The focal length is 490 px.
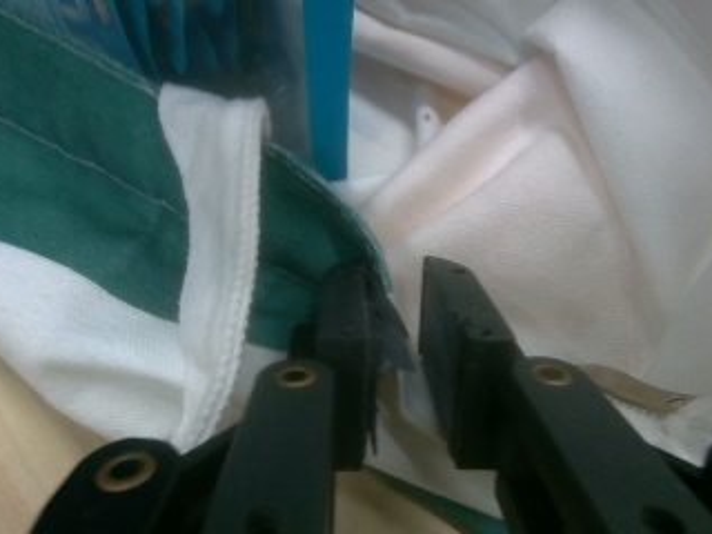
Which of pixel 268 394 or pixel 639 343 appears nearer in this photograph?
pixel 268 394

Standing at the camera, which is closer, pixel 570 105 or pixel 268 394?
pixel 268 394

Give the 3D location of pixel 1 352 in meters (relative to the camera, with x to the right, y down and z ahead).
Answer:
(-0.084, 0.020, 0.112)

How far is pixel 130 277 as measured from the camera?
130mm

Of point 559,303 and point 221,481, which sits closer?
point 221,481

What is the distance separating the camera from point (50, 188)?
0.142 metres

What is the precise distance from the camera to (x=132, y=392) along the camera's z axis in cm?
10.8

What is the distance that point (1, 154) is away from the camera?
0.474 ft

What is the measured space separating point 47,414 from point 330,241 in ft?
0.250

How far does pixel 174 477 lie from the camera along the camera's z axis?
55mm

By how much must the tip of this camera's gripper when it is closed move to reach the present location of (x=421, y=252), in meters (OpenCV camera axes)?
(0.011, -0.010, 0.023)

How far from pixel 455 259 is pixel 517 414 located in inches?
2.79

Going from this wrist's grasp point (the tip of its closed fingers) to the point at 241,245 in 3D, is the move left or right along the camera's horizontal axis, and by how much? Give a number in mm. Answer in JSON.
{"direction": "left", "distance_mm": 28}

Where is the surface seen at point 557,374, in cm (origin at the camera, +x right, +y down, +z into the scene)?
(3.0, 1.6, 7.1)

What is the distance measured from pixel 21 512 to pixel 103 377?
0.044 m

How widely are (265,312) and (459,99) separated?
0.106 meters

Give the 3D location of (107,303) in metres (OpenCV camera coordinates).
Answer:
(-0.064, 0.009, 0.123)

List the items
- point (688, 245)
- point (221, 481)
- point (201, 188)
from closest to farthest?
point (221, 481) < point (201, 188) < point (688, 245)

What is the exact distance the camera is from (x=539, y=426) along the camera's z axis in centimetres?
6.1

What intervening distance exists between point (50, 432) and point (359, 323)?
8.3 centimetres

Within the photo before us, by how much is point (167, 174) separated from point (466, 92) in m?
0.103

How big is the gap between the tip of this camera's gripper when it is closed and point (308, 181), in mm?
32

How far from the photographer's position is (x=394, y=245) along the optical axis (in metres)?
0.140

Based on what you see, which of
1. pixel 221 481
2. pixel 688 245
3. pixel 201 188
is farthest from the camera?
pixel 688 245

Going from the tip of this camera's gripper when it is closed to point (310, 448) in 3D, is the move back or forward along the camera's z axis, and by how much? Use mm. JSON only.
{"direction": "back", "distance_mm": 56}

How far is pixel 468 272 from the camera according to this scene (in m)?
0.096

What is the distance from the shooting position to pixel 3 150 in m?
0.145
